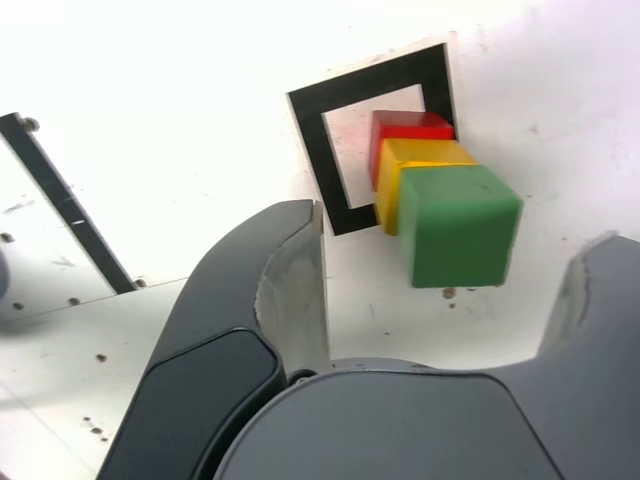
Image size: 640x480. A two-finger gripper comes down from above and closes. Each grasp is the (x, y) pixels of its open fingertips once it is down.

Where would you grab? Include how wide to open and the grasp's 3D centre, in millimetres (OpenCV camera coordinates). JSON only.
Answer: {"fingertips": [[369, 208], [520, 210]], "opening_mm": 69, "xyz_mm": [58, -14, 178]}

